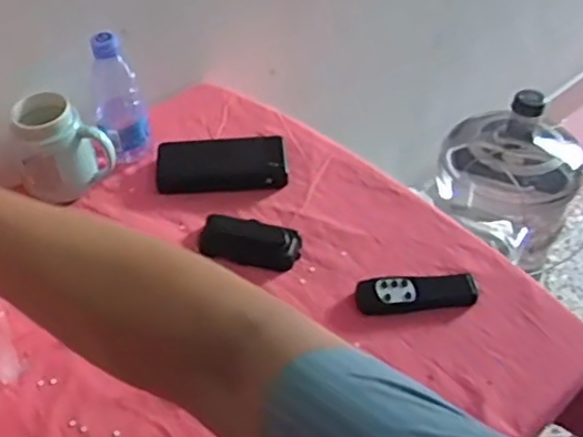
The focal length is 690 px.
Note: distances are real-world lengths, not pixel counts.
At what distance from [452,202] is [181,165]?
804 mm

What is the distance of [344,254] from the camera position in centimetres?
75.9

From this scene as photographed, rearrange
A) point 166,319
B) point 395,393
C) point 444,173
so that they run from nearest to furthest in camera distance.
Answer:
point 395,393, point 166,319, point 444,173

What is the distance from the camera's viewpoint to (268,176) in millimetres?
825

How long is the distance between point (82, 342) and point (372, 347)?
0.335m

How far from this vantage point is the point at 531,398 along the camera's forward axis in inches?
25.88

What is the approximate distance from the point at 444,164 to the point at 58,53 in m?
0.930

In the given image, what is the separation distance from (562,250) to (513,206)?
0.512 meters

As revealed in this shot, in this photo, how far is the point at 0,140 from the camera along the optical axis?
0.751 metres

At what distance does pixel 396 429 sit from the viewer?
32.7cm

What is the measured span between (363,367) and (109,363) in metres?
0.159

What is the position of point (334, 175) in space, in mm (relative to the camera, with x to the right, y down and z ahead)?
(48, -50, 839)

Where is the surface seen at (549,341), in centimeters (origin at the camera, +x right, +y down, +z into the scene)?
(24.1, 11.8, 70.0)

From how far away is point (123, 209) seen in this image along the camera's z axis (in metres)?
0.780

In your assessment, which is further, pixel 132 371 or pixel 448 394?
pixel 448 394

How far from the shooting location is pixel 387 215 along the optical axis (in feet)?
2.603

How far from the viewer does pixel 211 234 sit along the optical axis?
0.754 m

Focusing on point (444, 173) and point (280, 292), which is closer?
point (280, 292)

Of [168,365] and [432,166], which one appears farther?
[432,166]

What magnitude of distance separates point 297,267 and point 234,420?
36.4 centimetres

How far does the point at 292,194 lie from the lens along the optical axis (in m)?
0.821

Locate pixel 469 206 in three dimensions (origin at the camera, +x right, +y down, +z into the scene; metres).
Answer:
(0.351, -0.022, 1.469)

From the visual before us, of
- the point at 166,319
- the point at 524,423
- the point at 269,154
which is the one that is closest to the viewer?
the point at 166,319
